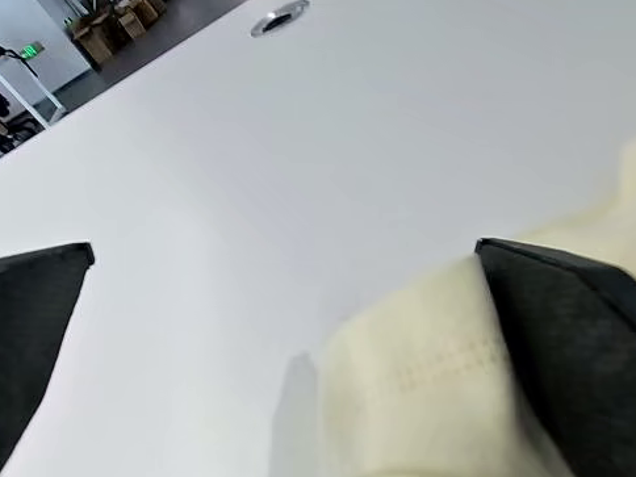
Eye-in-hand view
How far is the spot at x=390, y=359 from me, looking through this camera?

approximately 8.5 cm

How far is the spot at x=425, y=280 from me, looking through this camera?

approximately 9.0 cm

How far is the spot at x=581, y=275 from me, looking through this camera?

approximately 6.4 cm

